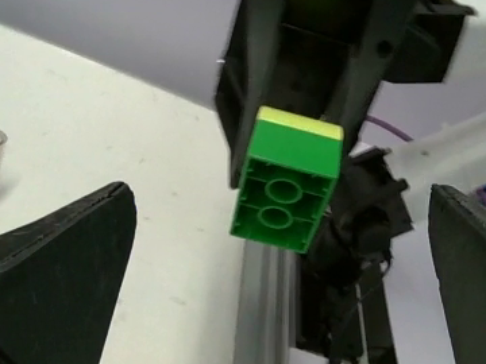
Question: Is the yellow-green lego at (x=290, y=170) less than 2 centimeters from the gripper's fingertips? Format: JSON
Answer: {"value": false}

